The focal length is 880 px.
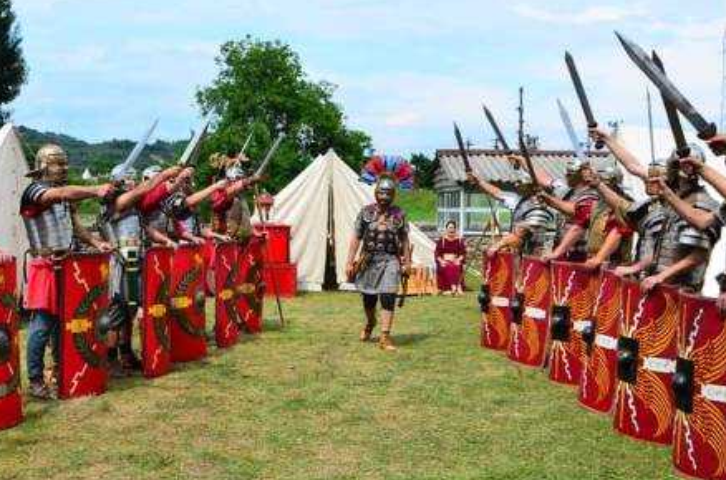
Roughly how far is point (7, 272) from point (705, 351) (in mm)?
4613

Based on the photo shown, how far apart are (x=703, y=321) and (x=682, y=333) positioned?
0.22 metres

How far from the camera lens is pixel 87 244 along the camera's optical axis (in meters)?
7.98

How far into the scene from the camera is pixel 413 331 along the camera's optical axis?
11858mm

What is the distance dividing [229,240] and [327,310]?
13.9 feet

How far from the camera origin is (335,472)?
542 centimetres

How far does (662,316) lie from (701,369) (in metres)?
0.74

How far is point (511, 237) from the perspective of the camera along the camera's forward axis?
944cm

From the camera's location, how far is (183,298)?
8.75 m

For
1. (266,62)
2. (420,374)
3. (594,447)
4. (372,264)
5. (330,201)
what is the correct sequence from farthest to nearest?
(266,62) → (330,201) → (372,264) → (420,374) → (594,447)

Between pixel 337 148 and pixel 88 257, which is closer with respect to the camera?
pixel 88 257

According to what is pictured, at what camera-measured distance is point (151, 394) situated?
754 centimetres

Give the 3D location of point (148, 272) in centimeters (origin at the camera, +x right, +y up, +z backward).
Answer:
(-194, -29, -797)

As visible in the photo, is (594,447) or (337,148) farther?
(337,148)

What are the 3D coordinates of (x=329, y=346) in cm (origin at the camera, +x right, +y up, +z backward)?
(-40, -126, -1042)

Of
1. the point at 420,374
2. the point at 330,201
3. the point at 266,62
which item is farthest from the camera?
the point at 266,62

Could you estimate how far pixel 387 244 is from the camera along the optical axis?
33.5 ft

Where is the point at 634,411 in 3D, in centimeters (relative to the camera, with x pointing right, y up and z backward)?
(192, -122, -628)

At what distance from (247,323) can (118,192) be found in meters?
3.55

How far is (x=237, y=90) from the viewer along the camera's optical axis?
117 feet

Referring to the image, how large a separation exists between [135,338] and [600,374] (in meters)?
5.79

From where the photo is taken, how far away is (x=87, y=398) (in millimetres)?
7253

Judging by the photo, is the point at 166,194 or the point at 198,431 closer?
the point at 198,431
